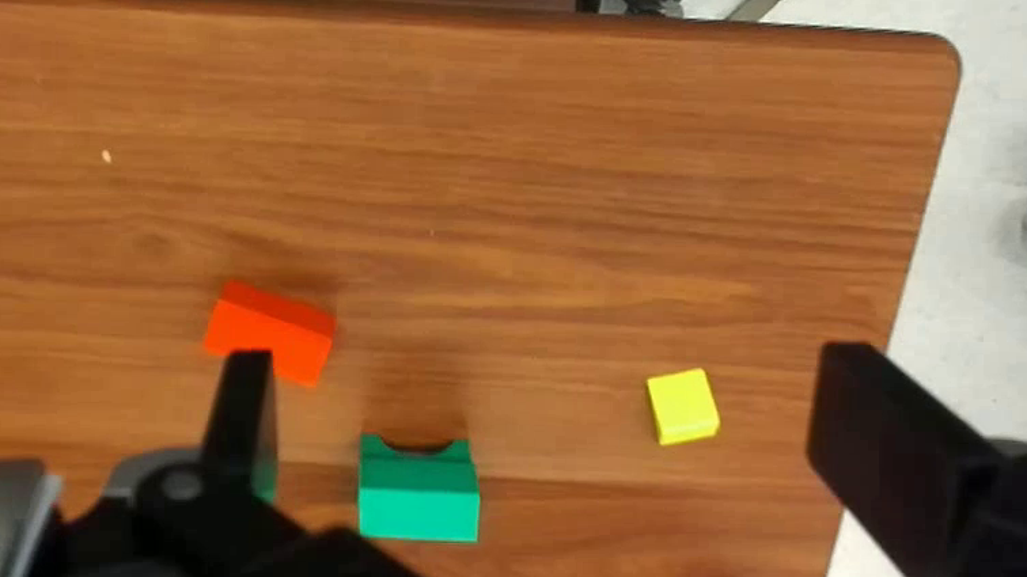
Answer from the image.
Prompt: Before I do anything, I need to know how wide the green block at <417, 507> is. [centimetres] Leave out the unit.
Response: 6.0

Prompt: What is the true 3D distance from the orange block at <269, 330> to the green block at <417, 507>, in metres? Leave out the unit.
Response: 0.115

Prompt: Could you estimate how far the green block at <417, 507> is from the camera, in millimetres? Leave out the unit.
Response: 494

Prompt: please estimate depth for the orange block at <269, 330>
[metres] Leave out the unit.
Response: 0.501

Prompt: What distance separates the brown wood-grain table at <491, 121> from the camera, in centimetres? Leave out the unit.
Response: 48.1

